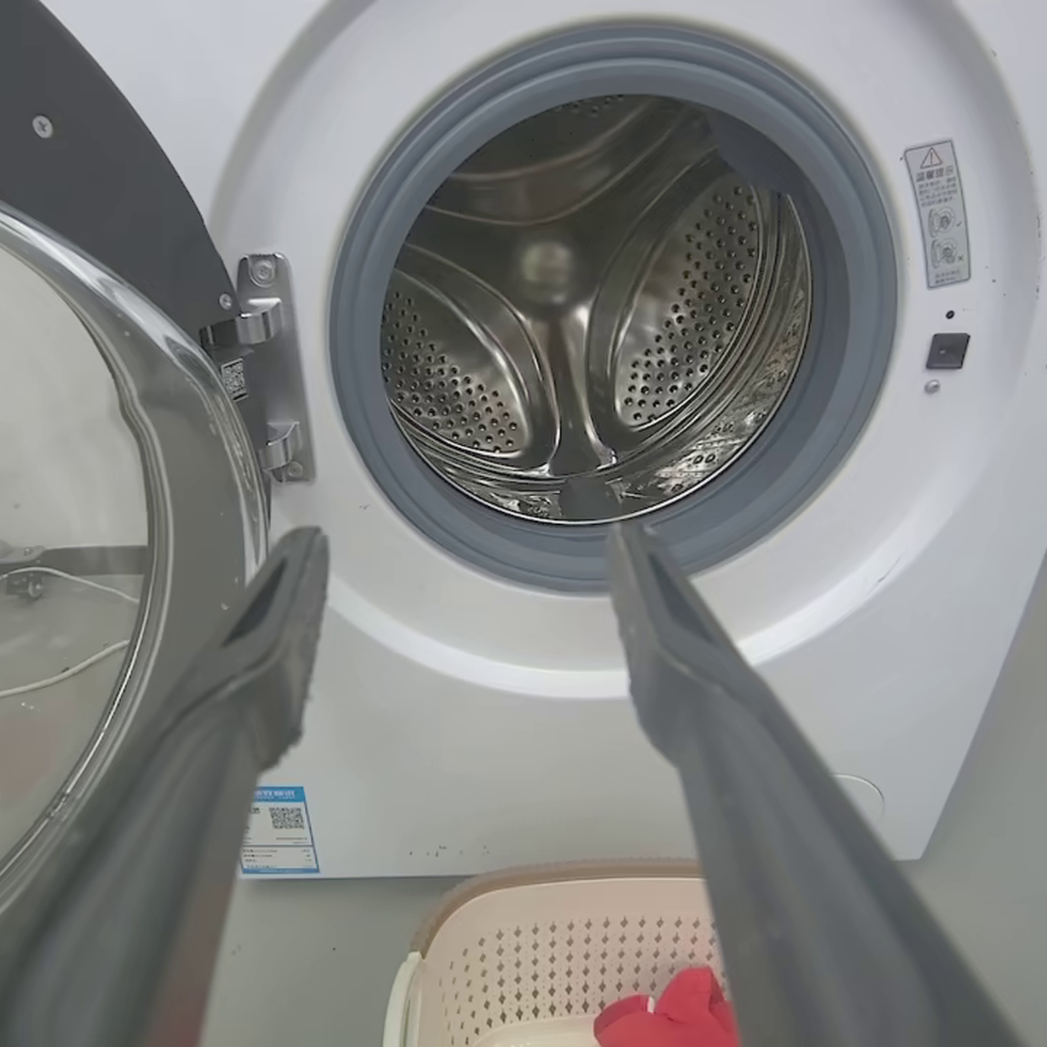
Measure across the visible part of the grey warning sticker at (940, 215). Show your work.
True span ≈ 8.0 cm
Opposite edges: (928, 144), (953, 282)
Span in pixels = √((953 - 928)² + (282 - 144)²) = 140 px
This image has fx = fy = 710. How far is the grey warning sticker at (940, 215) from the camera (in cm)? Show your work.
Distance from the camera = focal length × true span / span in pixels = 710 × 8.0 / 140 = 40.6 cm
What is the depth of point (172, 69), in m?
0.351
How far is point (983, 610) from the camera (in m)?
0.498
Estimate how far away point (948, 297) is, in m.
0.420
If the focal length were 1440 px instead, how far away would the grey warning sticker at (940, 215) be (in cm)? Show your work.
Distance from the camera = focal length × true span / span in pixels = 1440 × 8.0 / 140 = 82.3 cm
